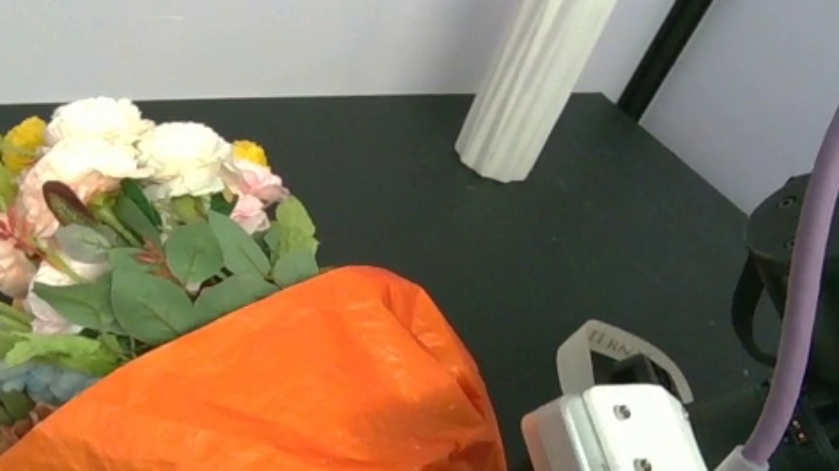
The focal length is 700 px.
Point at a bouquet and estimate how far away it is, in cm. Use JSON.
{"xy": [234, 413], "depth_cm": 32.9}
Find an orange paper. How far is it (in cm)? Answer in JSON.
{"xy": [257, 461], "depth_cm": 31.6}
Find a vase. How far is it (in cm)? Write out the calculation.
Position in the image: (553, 36)
Opposite edges: (510, 24), (586, 59)
Span in pixels = √((586 - 510)² + (59 - 24)²) = 84 px
Real span ≈ 7.3 cm
Depth = focal length × real span / span in pixels = 700 × 7.3 / 84 = 60.8 cm
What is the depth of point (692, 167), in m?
0.895
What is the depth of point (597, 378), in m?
0.522
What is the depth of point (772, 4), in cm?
77.8
